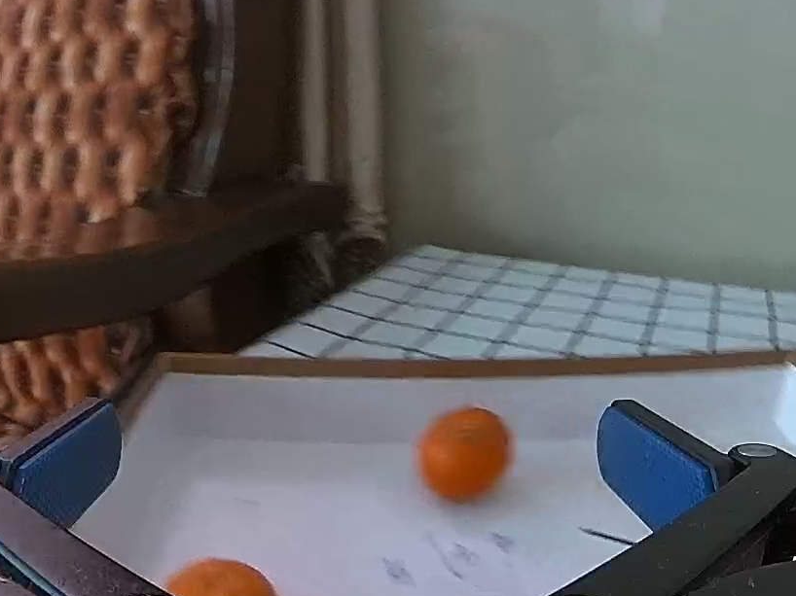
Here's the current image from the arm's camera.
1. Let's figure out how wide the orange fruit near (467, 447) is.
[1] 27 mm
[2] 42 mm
[2]
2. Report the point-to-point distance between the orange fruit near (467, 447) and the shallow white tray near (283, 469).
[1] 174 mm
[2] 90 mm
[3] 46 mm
[2]
